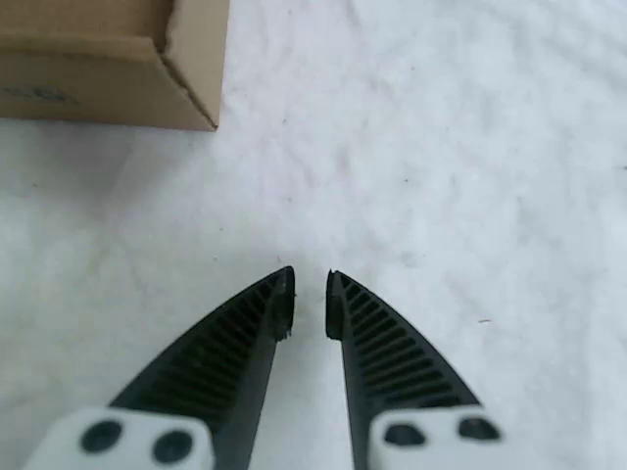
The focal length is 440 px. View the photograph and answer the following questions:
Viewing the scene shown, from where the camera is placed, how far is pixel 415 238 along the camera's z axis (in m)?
0.180

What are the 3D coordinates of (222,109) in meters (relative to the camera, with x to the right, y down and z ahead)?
(-0.040, -0.051, 0.178)

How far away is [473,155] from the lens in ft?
0.604

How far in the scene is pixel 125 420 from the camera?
74mm

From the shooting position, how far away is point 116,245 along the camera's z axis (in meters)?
0.172

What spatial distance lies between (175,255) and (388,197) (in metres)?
0.088

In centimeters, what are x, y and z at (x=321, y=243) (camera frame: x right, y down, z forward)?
(0.0, 0.3, 17.7)

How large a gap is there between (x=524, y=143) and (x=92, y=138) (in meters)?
0.176

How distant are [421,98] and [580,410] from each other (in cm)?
14.1

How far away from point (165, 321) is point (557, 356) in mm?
155

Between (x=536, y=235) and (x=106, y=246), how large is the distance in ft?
0.564

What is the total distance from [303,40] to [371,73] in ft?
0.103

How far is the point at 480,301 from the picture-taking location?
0.178 metres

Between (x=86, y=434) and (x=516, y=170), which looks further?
(x=516, y=170)

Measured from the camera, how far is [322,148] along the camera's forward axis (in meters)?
0.181

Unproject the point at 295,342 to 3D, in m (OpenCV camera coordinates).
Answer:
(-0.011, 0.042, 0.172)

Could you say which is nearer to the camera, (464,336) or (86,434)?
(86,434)

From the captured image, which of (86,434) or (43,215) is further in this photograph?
(43,215)

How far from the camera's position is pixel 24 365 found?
6.50 inches

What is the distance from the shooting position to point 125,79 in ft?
0.378

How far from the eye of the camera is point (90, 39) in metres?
0.096
